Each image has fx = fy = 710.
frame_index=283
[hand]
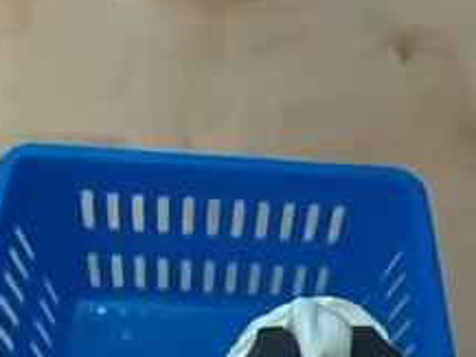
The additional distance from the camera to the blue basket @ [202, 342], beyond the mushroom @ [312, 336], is 117 mm.
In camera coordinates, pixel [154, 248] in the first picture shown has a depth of 210 mm.
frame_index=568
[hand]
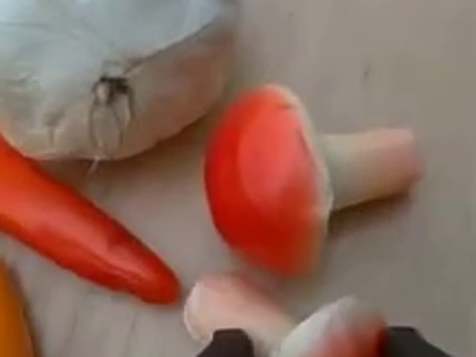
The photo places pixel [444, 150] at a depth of 123 mm.
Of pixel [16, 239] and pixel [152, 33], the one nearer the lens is pixel [152, 33].
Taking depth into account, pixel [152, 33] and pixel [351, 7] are 48 mm apart.
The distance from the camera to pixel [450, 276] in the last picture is 115 mm.
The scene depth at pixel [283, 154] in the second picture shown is 99 mm.
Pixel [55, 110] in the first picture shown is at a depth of 280 mm.
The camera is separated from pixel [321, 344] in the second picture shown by 95 mm.
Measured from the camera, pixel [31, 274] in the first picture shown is 192 mm away.
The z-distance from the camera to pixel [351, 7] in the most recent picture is 133 mm.
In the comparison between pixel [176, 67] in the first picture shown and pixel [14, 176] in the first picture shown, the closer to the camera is pixel [14, 176] in the first picture shown.
